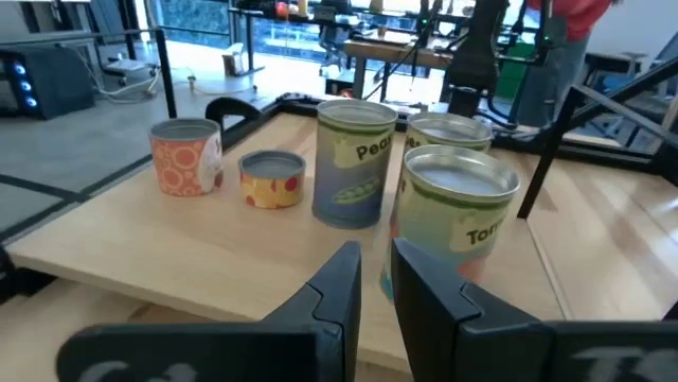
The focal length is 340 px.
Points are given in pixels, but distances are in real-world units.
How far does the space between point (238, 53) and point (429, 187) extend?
3866mm

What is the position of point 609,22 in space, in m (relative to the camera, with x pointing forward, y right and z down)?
(3.056, 2.403, -1.550)

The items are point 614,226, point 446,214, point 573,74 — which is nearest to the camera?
point 446,214

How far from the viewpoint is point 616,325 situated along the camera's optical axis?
35 millimetres

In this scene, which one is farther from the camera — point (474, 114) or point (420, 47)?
point (420, 47)

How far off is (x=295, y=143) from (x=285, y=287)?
0.36 meters

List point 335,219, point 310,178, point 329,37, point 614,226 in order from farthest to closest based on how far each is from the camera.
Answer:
point 329,37 → point 614,226 → point 310,178 → point 335,219

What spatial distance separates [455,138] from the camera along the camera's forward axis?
0.824ft

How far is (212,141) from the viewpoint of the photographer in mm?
321

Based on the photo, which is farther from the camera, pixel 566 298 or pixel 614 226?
pixel 614 226

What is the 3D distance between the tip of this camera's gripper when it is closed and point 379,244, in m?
0.18

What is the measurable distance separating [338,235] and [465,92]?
1.489ft

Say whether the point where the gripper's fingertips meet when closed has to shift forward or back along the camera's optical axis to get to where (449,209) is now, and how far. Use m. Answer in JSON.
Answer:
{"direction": "forward", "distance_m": 0.072}

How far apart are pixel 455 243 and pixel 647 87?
24.46 inches

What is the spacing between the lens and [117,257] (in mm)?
250

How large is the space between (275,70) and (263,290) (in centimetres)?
391.3

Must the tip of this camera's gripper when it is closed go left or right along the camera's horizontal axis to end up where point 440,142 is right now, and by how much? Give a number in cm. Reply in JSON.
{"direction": "right", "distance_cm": 6.1}

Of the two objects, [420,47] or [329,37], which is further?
[329,37]

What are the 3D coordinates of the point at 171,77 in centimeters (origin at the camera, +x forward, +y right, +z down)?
(38.2, -19.2, -13.1)

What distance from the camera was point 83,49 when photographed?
3.07 metres

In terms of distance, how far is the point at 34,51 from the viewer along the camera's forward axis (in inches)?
97.95

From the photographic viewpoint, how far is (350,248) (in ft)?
0.32

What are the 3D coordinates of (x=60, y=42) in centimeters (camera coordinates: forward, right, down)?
(276.7, -229.2, -123.9)

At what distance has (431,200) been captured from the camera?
18.5cm

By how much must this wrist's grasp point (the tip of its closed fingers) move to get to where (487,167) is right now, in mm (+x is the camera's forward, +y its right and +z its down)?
(100, 79, -36)

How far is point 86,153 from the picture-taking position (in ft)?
7.24
